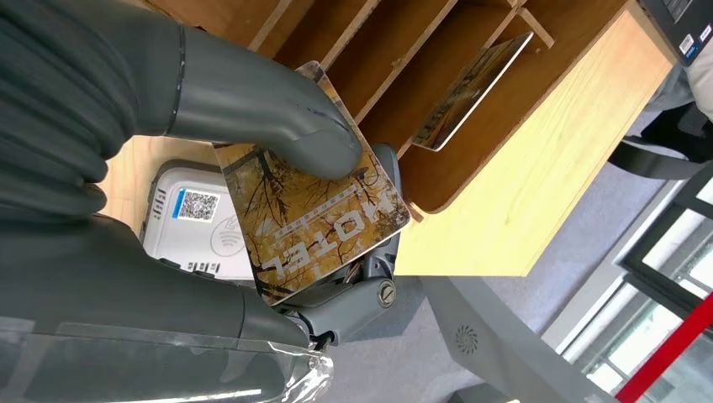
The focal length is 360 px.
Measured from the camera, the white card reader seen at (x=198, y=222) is 0.246 m away.
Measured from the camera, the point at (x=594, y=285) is 3.310 m away.
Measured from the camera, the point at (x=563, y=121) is 0.424 m away.
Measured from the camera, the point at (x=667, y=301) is 3.145 m away.
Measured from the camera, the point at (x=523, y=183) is 0.453 m away.
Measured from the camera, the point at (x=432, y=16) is 0.157 m away.
